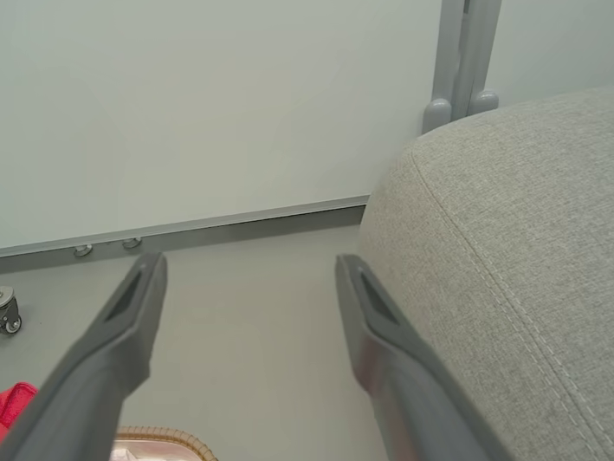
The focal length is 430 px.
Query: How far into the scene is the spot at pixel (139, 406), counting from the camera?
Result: 55.4cm.
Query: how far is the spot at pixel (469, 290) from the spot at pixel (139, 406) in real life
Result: 47.2cm.
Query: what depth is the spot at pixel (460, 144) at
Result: 37.1cm.
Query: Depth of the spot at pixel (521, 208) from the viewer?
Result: 29.7cm.
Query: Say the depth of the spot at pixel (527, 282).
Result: 26.2cm.
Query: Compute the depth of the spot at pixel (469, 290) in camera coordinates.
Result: 28.4cm.
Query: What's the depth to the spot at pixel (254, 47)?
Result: 57.0cm.
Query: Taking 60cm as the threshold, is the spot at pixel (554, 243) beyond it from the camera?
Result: No.
